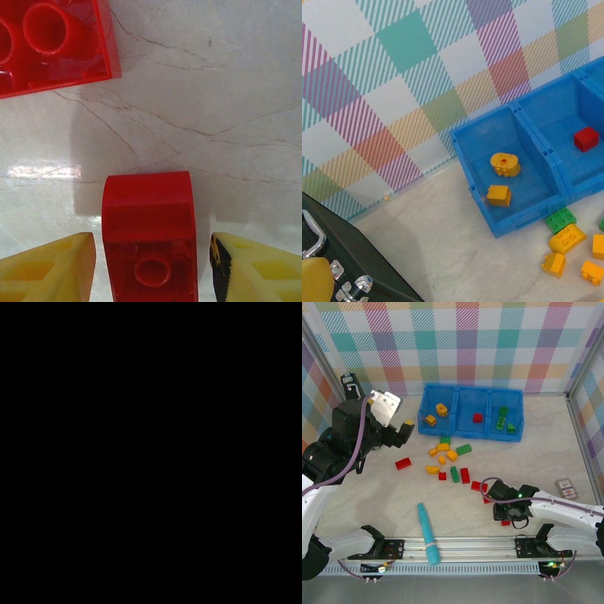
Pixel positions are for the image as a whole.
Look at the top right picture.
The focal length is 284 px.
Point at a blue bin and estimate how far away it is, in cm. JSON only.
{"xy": [521, 221], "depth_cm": 52.1}
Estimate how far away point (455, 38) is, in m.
0.562
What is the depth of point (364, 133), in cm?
61.3
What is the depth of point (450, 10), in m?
0.524
